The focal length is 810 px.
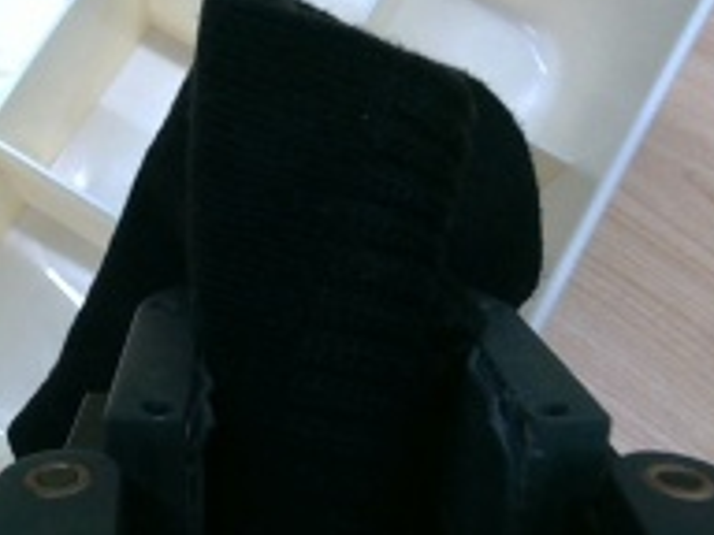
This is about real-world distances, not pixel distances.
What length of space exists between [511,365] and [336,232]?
2.2 cm

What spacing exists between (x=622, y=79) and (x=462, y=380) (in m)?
0.133

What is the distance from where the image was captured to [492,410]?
7.8 cm

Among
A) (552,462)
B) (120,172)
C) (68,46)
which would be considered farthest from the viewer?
(120,172)

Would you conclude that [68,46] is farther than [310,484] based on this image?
Yes

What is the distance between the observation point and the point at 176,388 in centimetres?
7.2

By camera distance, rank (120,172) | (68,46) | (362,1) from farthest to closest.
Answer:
(362,1)
(120,172)
(68,46)

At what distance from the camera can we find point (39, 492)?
0.063 meters

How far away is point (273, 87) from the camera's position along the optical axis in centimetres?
7.6

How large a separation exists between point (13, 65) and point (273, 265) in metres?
0.176

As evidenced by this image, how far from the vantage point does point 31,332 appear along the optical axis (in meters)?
0.203

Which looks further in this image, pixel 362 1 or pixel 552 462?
pixel 362 1

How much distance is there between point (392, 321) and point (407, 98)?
0.021 metres

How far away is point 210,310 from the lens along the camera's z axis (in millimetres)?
79

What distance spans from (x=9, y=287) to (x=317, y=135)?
0.156 metres

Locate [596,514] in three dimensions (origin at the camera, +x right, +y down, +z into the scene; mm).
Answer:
(20, 21, 71)

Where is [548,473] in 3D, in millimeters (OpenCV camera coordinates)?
(16, 18, 71)

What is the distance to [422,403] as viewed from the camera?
3.24 inches

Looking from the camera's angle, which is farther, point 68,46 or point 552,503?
point 68,46

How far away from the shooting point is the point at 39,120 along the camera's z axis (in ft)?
0.622

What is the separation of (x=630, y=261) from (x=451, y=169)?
175 millimetres

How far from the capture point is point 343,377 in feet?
0.256

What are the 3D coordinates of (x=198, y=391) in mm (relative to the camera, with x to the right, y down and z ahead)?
(-15, 12, 75)
